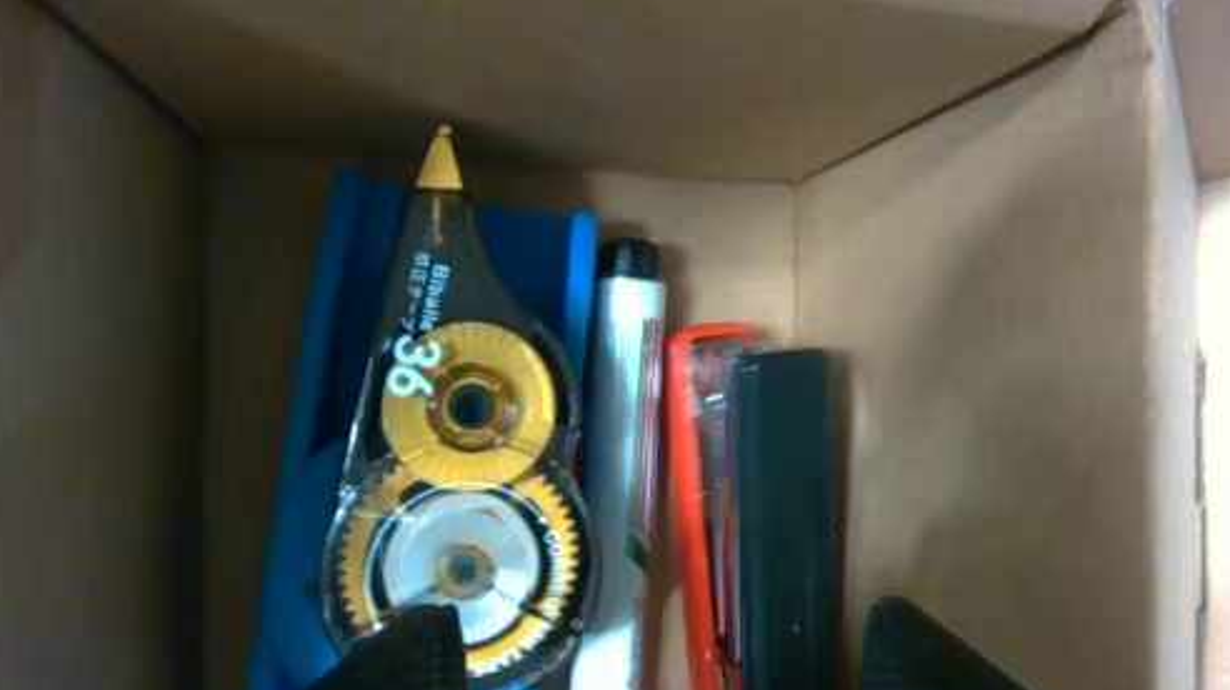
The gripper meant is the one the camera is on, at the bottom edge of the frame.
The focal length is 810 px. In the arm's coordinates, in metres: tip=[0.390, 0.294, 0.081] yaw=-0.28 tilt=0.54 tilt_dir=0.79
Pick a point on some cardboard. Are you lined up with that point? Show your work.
Cardboard: pixel (871, 113)
Where the gripper would land: (576, 569)
Offset right in the picture ≈ 0.049 m
Offset up in the picture ≈ 0.081 m
Picture right, in the arm's axes = (cos(yaw), sin(yaw)) = (cos(-0.28), sin(-0.28)) = (0.961, -0.276)
Picture up, in the arm's axes = (-sin(yaw), cos(yaw)) = (0.276, 0.961)
Move = offset right × picture right + offset up × picture up = 0.049 × (0.961, -0.276) + 0.081 × (0.276, 0.961) = (0.069, 0.064) m
Goal = tip + move = (0.390, 0.294) + (0.069, 0.064) = (0.459, 0.358) m
Distance to move = √(0.069² + 0.064²) = 0.094 m
Lined up (within 0.02 m)? 0.094 ≥ 0.02, so no
